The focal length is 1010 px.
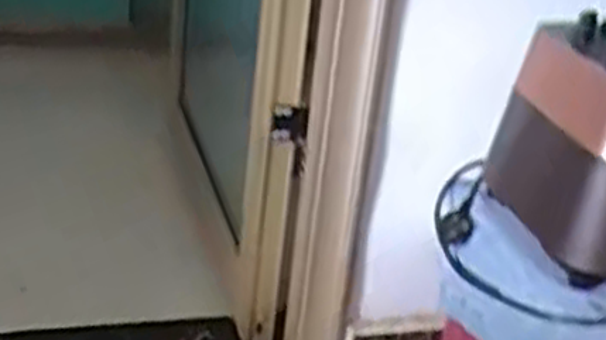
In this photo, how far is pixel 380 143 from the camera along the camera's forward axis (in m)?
1.115

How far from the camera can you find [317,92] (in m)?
1.118

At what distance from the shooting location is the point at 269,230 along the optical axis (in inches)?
47.93

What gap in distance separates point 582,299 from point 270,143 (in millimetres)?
412

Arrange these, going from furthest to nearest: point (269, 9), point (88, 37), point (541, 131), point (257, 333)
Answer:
point (88, 37) → point (257, 333) → point (269, 9) → point (541, 131)

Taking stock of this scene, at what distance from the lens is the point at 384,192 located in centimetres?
119.9

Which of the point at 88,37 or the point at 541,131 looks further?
the point at 88,37

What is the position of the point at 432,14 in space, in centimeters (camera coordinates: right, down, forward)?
(13.6, -16.2, 106.3)

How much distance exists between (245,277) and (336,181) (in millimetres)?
193

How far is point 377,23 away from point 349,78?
72 mm

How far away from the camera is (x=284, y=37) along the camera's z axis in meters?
1.123

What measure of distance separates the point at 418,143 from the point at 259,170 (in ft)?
0.642

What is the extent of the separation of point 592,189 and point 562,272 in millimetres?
92

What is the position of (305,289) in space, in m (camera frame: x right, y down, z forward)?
(0.003, 0.145, 1.220)

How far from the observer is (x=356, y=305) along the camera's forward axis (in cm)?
119.9

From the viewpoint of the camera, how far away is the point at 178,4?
5.477 ft

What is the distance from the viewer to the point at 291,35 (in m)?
1.111

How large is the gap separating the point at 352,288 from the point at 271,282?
0.113m

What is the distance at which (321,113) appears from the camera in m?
1.144

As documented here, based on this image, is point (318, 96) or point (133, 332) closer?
point (318, 96)

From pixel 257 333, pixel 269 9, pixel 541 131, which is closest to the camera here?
pixel 541 131

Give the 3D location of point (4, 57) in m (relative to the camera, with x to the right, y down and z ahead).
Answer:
(-0.656, -0.249, 2.239)
